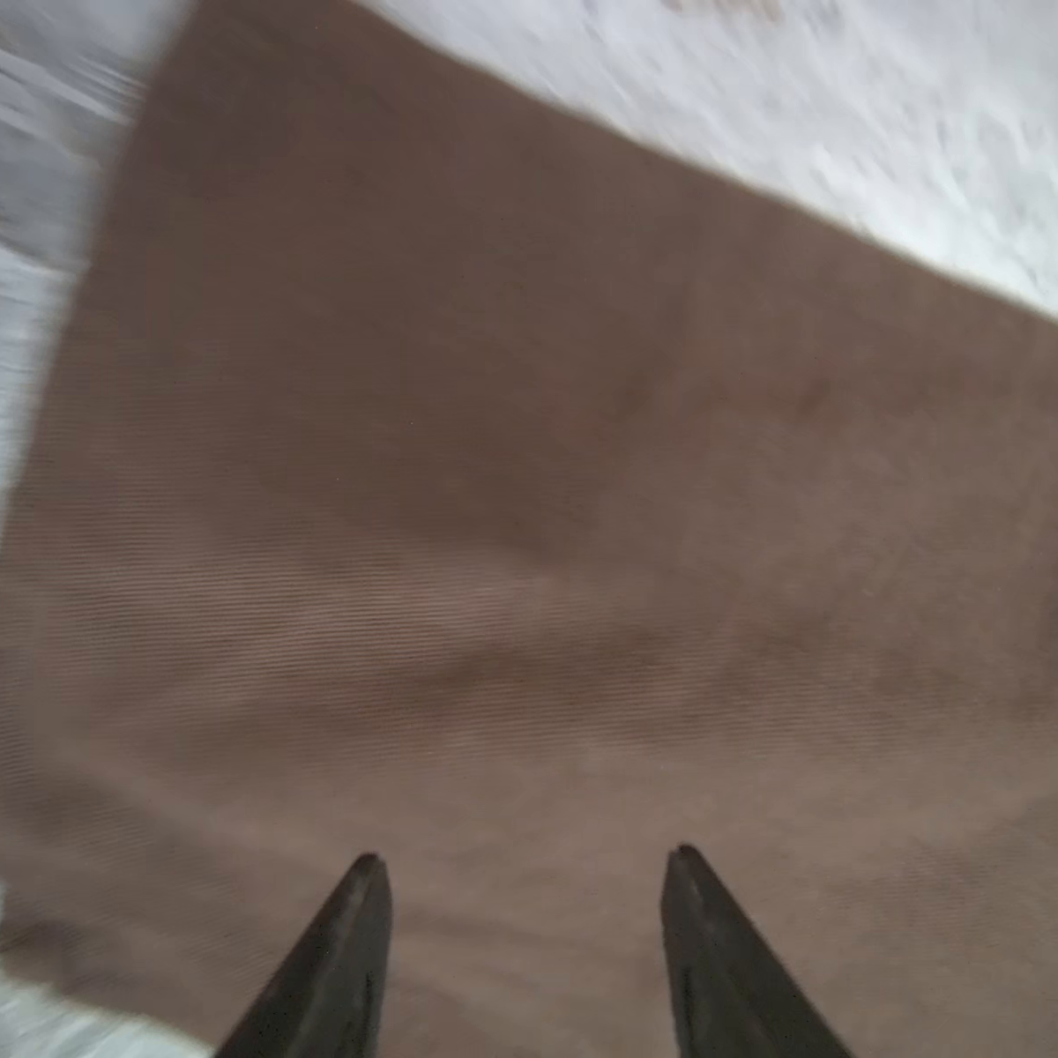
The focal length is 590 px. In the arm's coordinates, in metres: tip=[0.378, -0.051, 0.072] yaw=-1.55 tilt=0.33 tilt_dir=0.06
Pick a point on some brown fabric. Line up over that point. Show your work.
Brown fabric: at (562, 523)
Spot straight below the gripper: (520, 714)
Gap right in the image ≈ 0.010 m
Gap up in the image ≈ 0.048 m
Image right, in the arm's axes = (cos(yaw), sin(yaw)) = (cos(-1.55), sin(-1.55)) = (0.021, -1.000)
Image up, in the arm's axes = (-sin(yaw), cos(yaw)) = (1.000, 0.021)
Move = gap right × image right + gap up × image up = 0.010 × (0.021, -1.000) + 0.048 × (1.000, 0.021) = (0.048, -0.009) m
Goal = tip + move = (0.378, -0.051) + (0.048, -0.009) = (0.426, -0.060) m
Distance to move = √(0.048² + (-0.009)²) = 0.049 m
Lined up before the move (within 0.02 m)? 0.049 ≥ 0.02, so no
